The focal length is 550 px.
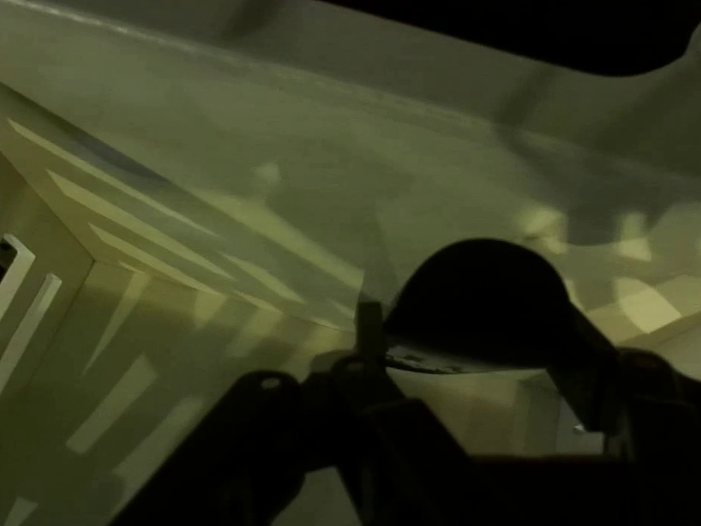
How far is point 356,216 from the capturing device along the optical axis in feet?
0.860

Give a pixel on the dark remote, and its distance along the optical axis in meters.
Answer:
[476,303], 0.164 meters

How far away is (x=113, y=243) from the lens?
0.389 metres

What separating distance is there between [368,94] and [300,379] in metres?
0.267

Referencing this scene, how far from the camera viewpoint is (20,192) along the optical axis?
0.329 metres

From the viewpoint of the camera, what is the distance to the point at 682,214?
19.5 centimetres

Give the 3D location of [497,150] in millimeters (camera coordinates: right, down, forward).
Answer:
(52, -40, 194)

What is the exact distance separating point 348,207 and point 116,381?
242 mm

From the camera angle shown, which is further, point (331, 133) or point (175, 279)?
point (175, 279)

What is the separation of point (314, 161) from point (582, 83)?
10.6cm

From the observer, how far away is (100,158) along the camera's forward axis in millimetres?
281

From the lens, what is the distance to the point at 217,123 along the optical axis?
0.741 ft

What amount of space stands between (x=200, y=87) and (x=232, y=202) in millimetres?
85

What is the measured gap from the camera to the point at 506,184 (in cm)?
20.8

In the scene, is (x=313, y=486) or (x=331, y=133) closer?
(x=331, y=133)

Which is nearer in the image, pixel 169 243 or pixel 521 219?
pixel 521 219

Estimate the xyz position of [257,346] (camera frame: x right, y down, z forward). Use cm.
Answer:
(-7.0, 6.2, 41.5)

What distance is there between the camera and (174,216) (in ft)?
1.051
